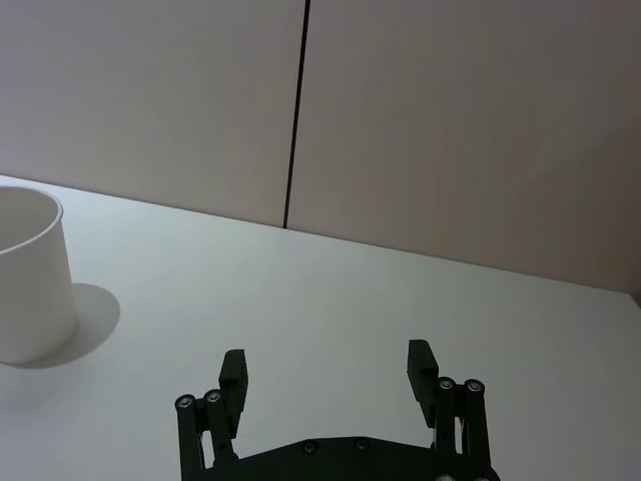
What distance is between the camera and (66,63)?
39.3 cm

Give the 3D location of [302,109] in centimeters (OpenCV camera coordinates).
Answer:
(-1.5, -12.8, 38.4)

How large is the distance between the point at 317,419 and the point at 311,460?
0.213m

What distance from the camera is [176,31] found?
1.181ft

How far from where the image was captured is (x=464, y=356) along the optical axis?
0.378m

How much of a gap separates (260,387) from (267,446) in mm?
47

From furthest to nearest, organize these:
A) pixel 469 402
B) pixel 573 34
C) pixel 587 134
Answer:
pixel 587 134 → pixel 573 34 → pixel 469 402

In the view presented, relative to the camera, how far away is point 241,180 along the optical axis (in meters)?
0.444

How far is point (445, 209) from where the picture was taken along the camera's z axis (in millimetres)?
426

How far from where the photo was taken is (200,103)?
398 millimetres

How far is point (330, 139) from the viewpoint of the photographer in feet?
1.304

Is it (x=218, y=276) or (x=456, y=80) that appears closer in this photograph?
(x=456, y=80)

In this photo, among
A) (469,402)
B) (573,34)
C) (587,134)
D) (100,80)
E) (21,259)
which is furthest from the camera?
(100,80)

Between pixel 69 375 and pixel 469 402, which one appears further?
pixel 69 375

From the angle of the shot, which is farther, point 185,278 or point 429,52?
point 185,278

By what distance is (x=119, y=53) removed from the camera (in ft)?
1.246

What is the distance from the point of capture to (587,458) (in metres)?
0.322

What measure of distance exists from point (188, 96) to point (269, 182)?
0.120 m

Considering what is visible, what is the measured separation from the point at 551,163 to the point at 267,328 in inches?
12.27

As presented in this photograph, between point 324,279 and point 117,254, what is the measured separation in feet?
0.726

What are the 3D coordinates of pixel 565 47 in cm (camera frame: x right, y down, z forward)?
(19.9, -15.6, 31.5)

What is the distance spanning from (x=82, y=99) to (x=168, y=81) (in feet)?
0.345

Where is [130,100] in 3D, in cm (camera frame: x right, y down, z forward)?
(-19.5, -14.6, 40.7)
